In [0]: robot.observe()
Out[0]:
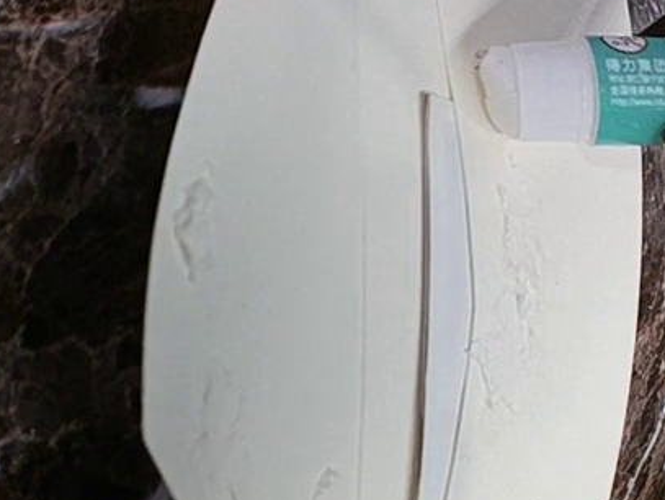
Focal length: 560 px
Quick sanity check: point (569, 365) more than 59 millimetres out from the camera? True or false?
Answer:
True
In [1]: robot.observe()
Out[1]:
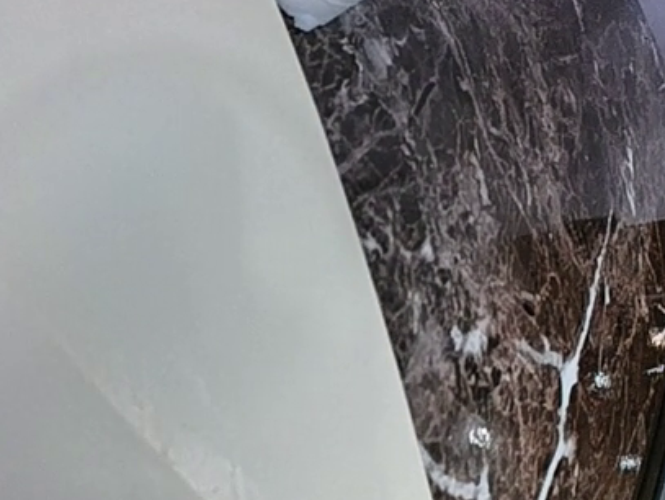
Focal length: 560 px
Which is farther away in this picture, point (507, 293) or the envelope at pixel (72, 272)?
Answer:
Point (507, 293)
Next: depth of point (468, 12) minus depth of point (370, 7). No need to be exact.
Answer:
Around 39 millimetres
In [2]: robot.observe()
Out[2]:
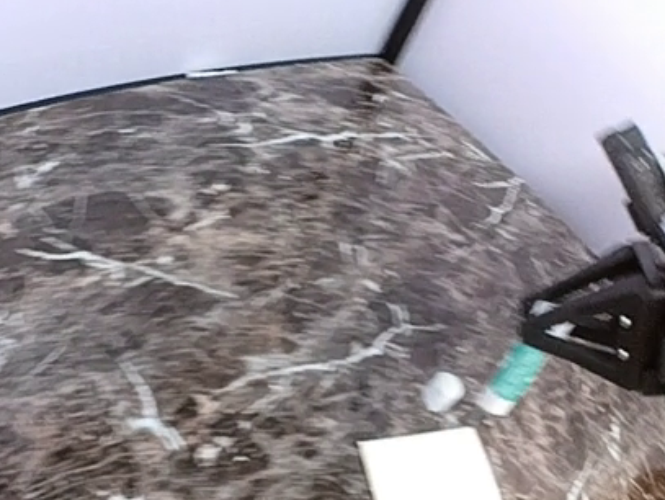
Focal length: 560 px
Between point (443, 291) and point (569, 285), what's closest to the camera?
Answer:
Point (569, 285)
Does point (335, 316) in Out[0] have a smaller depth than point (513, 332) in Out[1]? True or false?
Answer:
True
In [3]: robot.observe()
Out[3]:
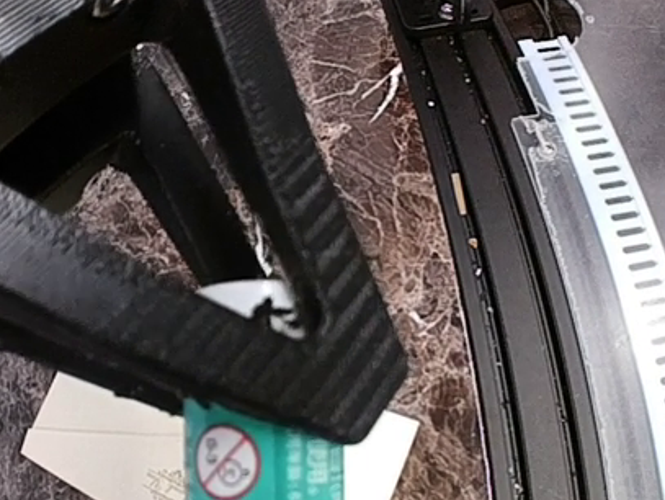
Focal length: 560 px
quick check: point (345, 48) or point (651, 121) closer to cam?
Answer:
Point (651, 121)
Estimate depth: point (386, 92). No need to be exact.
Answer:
Around 379 millimetres
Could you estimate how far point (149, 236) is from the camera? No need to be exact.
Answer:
Around 359 millimetres
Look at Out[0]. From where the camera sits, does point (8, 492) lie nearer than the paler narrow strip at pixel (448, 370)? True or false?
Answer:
True
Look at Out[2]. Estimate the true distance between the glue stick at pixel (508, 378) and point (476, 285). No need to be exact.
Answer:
Around 237 millimetres
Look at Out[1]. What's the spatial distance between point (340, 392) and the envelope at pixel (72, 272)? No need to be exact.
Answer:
Around 59 millimetres
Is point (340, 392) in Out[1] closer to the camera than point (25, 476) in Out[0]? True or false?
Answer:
False
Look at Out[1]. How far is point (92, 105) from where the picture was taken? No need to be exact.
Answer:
Around 84 millimetres
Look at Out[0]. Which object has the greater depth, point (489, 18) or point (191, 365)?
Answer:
Point (489, 18)
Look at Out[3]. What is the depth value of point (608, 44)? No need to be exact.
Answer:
Around 366 millimetres
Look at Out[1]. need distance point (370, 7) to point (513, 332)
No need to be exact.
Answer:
Around 103 millimetres
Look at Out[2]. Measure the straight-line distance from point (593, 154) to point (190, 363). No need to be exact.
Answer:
Around 660 millimetres
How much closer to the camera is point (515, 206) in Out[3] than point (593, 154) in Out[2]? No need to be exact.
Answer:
439 millimetres
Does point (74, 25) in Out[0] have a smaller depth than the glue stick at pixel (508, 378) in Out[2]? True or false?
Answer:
True
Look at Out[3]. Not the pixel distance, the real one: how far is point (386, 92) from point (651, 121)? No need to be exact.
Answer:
Around 184 millimetres
